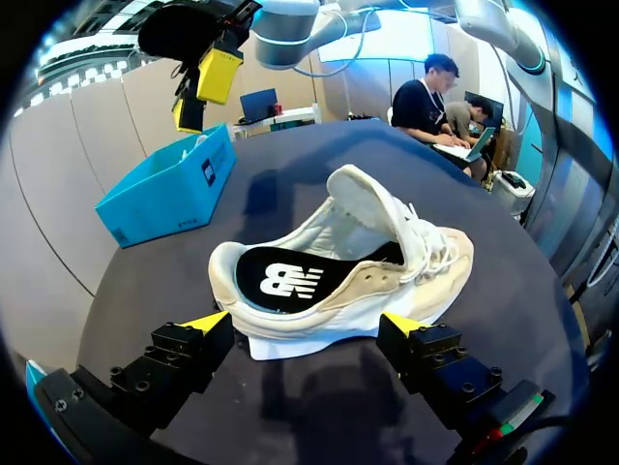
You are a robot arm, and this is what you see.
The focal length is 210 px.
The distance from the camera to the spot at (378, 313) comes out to 0.151 metres.
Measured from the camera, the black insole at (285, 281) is 0.161 metres away.
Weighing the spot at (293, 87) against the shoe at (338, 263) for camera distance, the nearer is the shoe at (338, 263).
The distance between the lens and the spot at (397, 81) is 1.448 metres.
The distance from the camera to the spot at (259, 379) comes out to 0.170 metres.
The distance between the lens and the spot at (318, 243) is 0.193 metres.
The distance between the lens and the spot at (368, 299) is 0.134 metres.
